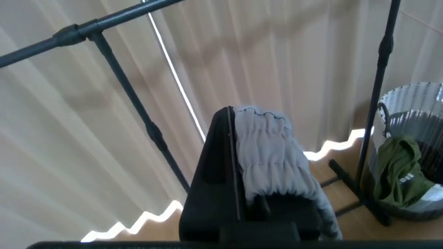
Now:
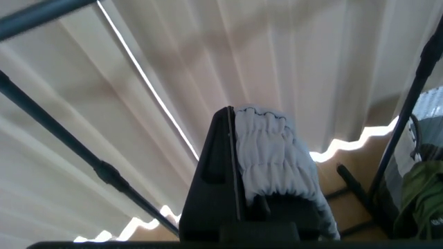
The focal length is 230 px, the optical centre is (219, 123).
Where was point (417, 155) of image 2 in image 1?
[388, 133]
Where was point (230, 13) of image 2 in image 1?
[241, 25]
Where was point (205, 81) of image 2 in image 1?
[219, 78]
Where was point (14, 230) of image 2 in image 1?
[39, 217]
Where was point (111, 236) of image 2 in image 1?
[123, 228]
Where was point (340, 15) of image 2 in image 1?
[323, 29]
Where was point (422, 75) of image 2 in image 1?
[381, 65]
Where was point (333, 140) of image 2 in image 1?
[326, 140]
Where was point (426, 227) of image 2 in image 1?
[396, 186]
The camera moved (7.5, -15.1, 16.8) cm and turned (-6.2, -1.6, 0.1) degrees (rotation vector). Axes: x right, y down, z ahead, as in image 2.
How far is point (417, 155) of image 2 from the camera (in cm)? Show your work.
Match in image 1: (388, 133)
Lens distortion: small
Corrected for the turn = (388, 133) rotated by (6.2, 1.6, -0.1) degrees = (398, 108)
Disparity in y = 108 - 155 = -47 px
Pixels from centre = 108 - 123 = -15 px
Depth = (focal length · move down - pixels from centre · move ahead) / disparity = (230 · (-15.1) - (-15) · 16.8) / (-47) = (-3473 - (-252)) / (-47) = -3221 / (-47) = 68.5 cm
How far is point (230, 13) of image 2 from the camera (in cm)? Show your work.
Match in image 1: (241, 25)
Lens distortion: small
Corrected for the turn = (241, 25) rotated by (6.2, 1.6, -0.1) degrees = (249, -6)
Disparity in x = 249 - 230 = 19 px
Pixels from centre = 249 - 219 = 30 px
Depth = (focal length · move right - pixels from centre · move ahead) / disparity = (230 · 7.5 - 30 · 16.8) / 19 = (1725 - 504) / 19 = 1221 / 19 = 64.3 cm
